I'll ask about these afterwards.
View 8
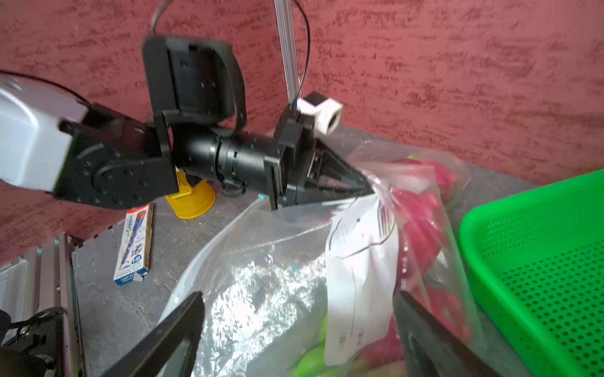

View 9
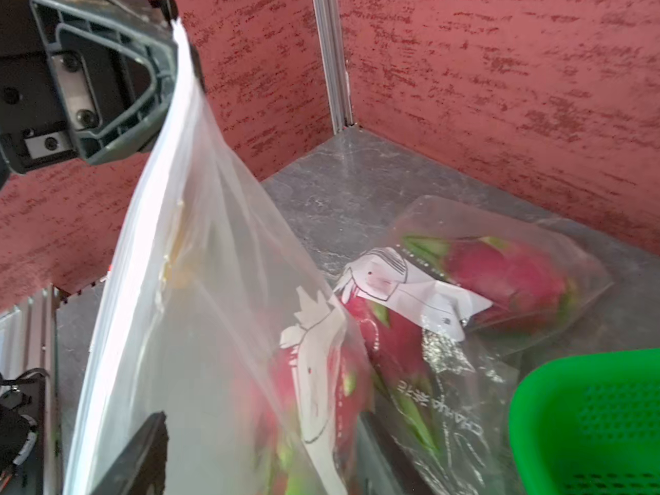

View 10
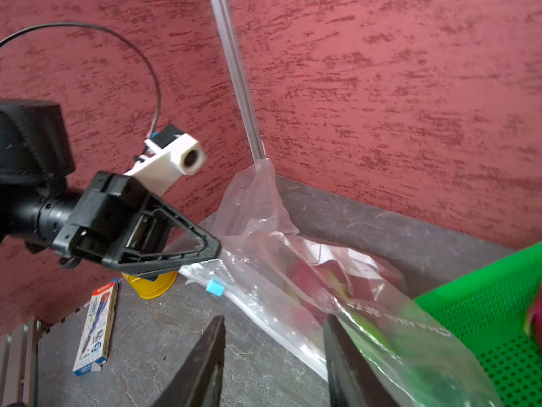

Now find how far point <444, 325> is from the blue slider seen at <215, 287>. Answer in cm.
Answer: Roughly 29.7 cm
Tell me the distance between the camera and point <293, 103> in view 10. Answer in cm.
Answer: Roughly 62.3 cm
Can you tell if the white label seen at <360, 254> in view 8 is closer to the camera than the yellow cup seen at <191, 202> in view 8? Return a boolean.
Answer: True
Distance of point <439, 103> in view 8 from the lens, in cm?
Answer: Roughly 47.0 cm
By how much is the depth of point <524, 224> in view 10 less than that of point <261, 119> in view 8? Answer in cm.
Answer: 35.9 cm
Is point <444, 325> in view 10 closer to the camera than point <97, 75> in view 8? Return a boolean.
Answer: True
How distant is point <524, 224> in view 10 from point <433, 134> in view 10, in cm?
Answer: Roughly 20.4 cm
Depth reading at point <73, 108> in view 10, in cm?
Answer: Roughly 48.9 cm
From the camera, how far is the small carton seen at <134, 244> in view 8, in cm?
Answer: Roughly 41.2 cm
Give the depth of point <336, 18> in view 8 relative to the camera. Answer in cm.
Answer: Roughly 54.1 cm
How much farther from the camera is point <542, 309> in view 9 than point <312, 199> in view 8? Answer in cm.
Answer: 19.2 cm
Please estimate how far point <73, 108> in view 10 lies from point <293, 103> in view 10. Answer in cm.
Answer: Roughly 50.6 cm
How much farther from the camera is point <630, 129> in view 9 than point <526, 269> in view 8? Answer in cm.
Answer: 13.7 cm
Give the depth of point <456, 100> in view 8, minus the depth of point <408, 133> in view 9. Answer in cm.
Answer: -27.6 cm
